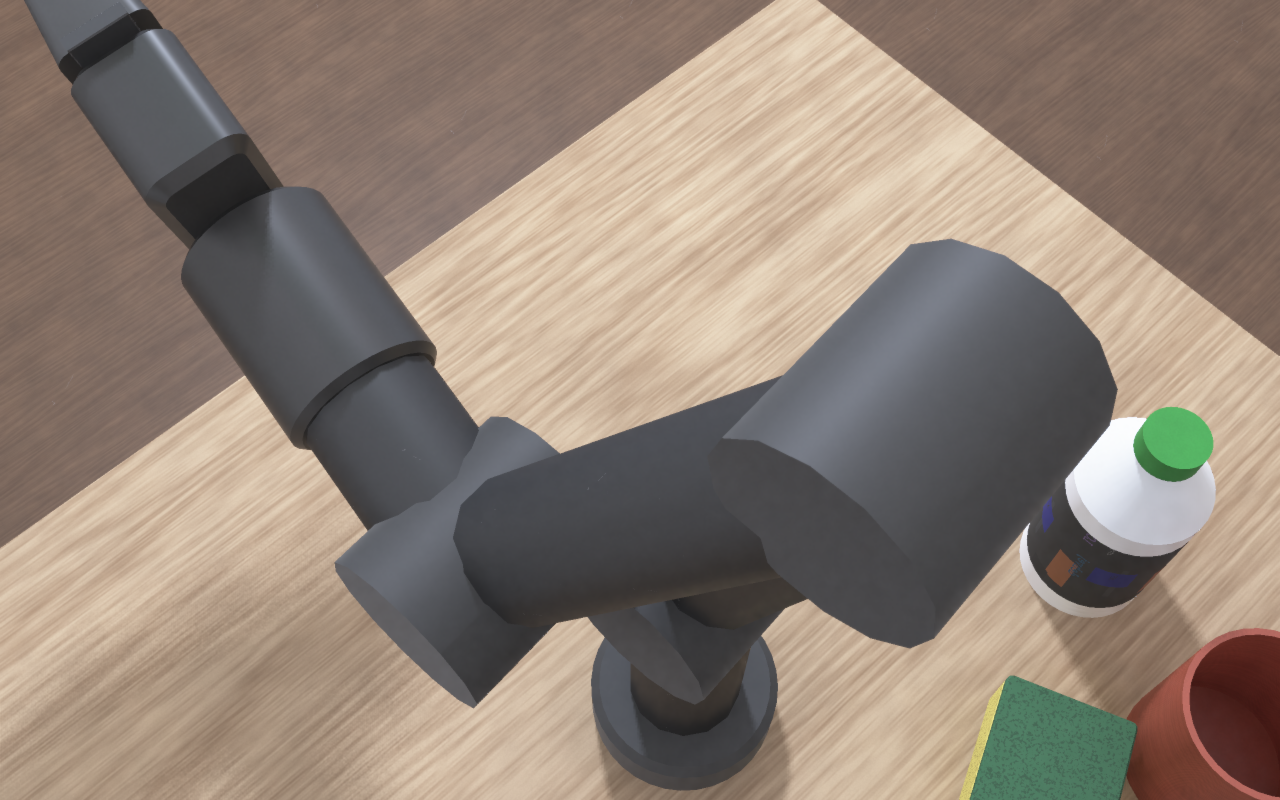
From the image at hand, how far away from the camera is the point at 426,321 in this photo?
779 mm

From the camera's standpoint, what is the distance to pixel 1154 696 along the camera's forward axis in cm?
63.8

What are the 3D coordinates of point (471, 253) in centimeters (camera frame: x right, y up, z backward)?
(-9.9, 8.6, -80.1)

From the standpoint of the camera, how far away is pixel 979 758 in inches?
25.08

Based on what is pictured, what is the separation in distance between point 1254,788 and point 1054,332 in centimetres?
44.4

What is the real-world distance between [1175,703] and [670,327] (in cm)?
33.1

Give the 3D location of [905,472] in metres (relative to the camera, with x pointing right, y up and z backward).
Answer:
(0.057, -0.016, -0.294)

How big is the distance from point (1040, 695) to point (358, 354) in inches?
14.50

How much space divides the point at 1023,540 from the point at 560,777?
0.874 feet

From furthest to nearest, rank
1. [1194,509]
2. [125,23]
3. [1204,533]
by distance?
[1204,533] > [1194,509] > [125,23]

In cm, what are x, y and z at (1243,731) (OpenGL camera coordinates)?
(29.5, -16.2, -66.8)

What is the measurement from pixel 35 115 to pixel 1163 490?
157.7 cm

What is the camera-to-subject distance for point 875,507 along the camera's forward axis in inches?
11.43

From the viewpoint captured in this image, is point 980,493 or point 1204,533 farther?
point 1204,533

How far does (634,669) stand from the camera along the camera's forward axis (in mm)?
600

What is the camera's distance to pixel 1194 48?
1.814 m

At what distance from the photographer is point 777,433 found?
0.995ft

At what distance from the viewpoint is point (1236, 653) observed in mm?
631

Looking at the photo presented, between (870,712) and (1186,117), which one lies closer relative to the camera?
(870,712)

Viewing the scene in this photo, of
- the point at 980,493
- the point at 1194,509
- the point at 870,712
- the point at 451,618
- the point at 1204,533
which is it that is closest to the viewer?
the point at 980,493

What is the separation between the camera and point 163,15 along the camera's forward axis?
182.9cm

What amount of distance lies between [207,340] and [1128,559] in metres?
1.217
